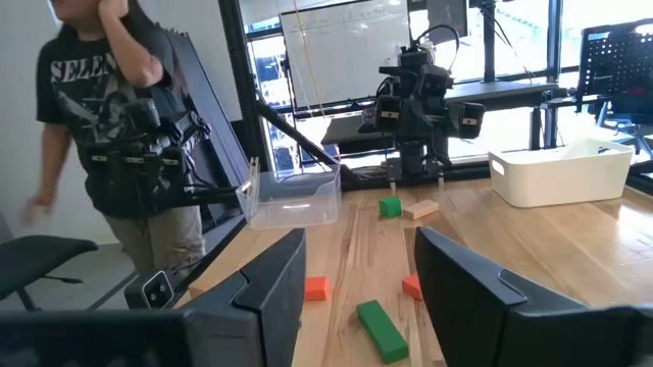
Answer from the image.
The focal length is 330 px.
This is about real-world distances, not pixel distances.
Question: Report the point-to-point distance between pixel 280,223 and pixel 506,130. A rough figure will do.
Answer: Approximately 2.5 m

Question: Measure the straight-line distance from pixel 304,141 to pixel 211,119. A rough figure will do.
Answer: Approximately 2.5 m

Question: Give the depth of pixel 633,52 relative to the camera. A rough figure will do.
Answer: Approximately 2.0 m

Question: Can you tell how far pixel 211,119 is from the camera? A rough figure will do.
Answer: Approximately 3.0 m

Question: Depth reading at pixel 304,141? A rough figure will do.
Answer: Approximately 0.8 m

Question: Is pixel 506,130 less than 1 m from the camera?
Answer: No

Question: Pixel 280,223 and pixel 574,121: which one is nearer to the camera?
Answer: Pixel 280,223

